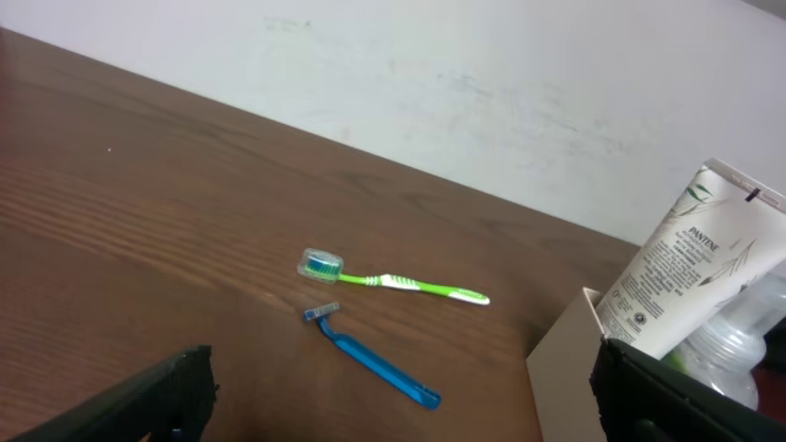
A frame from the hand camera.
| lateral move to align with the white tube at pixel (714, 247) | 18.6 centimeters to the right |
| the bottle at pixel (721, 350) lateral displacement | 20.2 centimeters to the right |
| delta to the blue razor at pixel (413, 388) (gripper frame) | 1.2 centimeters to the right, 15.7 centimeters down, 13.0 centimeters forward |
| the green toothbrush at pixel (321, 265) left-right relation to gripper | left |
